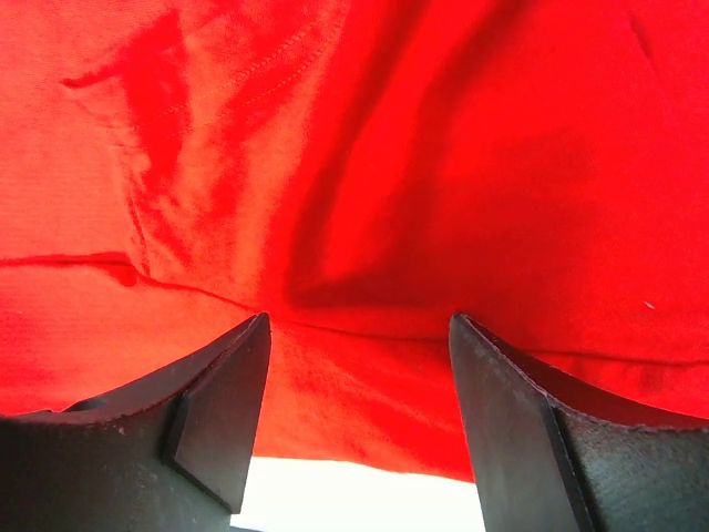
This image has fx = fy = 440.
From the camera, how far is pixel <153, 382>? Around 0.087 metres
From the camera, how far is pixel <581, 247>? Around 0.125 metres
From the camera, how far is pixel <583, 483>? Around 0.061 metres
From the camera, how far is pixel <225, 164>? Around 0.133 metres
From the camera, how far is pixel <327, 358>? Around 0.163 metres
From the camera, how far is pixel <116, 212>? Around 0.151 metres
